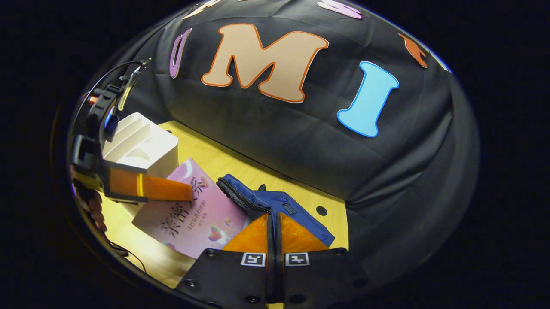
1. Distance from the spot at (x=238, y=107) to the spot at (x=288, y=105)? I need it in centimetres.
around 17.6 cm
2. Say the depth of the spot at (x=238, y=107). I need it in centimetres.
around 43.4 cm
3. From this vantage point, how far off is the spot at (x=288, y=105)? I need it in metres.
around 0.376 m
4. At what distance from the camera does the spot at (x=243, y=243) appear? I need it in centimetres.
around 8.2 cm
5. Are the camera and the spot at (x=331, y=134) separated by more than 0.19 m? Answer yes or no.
yes
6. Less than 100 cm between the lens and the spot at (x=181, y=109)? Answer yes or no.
yes
